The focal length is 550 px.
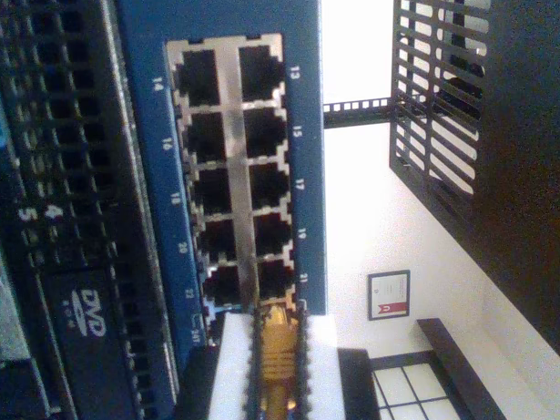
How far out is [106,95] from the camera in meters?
0.114

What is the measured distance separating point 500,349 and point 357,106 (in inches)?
145.98

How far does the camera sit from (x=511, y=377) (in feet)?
12.510

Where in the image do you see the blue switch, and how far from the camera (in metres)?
(305,153), 0.137 metres

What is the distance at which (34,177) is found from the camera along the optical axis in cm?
11.7

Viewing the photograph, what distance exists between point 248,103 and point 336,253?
382.7 centimetres

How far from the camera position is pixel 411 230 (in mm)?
3937

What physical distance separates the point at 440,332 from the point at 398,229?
1.045 m

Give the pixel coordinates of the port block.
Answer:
[232,171]

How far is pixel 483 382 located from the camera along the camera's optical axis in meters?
3.803

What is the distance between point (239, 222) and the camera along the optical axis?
0.465 feet

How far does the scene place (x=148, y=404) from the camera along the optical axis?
14.8cm

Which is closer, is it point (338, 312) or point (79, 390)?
point (79, 390)

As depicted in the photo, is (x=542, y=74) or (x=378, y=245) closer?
(x=542, y=74)

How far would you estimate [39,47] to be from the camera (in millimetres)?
109

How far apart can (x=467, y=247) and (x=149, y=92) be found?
344 mm

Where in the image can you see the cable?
(278, 353)

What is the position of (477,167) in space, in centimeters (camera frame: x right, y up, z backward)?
(13.8, 3.0, -38.8)

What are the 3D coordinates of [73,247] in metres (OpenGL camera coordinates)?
(-0.047, -0.008, -0.126)

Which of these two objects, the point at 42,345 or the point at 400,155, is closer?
the point at 42,345
